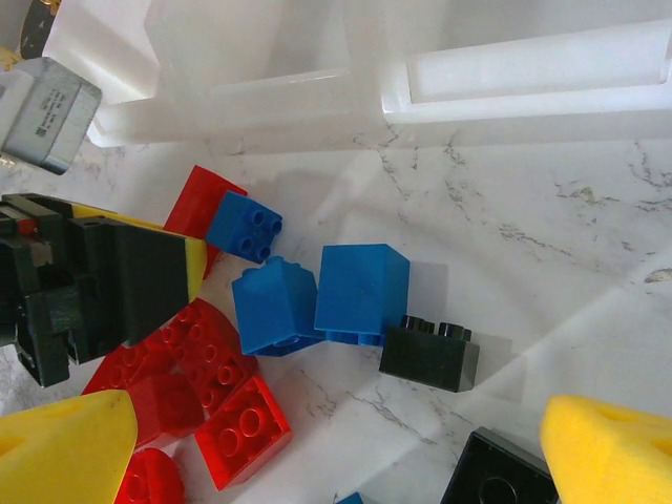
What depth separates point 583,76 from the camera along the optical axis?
0.15 meters

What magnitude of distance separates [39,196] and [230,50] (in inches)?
5.41

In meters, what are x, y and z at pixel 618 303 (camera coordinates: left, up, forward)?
(-0.109, -0.019, 0.158)

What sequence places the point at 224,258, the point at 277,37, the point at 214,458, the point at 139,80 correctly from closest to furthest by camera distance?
the point at 214,458 → the point at 224,258 → the point at 277,37 → the point at 139,80

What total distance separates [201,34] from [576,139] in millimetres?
205

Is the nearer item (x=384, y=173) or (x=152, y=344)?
(x=384, y=173)

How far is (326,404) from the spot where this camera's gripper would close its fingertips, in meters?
0.12

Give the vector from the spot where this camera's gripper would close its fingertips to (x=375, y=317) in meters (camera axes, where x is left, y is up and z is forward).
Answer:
(-0.016, 0.011, 0.077)

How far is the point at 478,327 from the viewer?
0.591ft

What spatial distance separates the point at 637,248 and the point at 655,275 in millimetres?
12

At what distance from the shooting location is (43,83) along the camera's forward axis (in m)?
0.16

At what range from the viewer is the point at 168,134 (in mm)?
271

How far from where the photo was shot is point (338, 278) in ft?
0.60

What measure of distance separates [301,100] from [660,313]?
0.589 feet

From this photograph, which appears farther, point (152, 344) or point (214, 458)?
point (152, 344)

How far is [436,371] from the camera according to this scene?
0.502 ft

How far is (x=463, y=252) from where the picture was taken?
0.627 feet

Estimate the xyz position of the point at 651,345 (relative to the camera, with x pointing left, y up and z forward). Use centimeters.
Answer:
(-11.6, -3.3, 15.0)

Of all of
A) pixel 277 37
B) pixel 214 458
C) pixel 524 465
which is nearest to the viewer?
pixel 524 465

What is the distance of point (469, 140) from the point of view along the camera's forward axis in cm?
20.3

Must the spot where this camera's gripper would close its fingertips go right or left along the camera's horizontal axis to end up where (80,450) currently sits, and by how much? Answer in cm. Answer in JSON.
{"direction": "left", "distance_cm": 4.8}

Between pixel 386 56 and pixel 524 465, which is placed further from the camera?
pixel 386 56

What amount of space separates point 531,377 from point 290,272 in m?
0.12

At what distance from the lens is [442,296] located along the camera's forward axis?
7.50 inches

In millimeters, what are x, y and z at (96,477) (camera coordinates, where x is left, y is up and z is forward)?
(47, -44, 81)

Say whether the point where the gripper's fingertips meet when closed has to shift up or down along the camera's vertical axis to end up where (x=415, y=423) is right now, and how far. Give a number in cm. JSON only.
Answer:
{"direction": "down", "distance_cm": 3.9}

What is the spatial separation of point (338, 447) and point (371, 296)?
7.9cm
